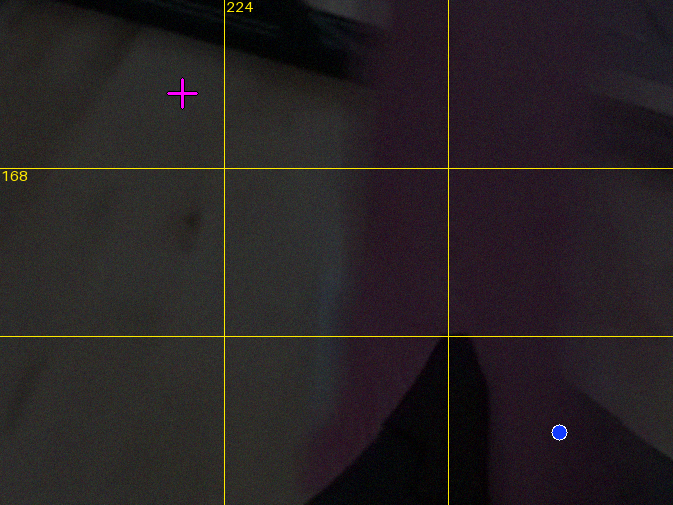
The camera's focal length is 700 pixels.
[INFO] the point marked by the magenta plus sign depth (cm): 50.8
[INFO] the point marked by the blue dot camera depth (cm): 7.0
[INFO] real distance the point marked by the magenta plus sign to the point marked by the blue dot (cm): 47.6
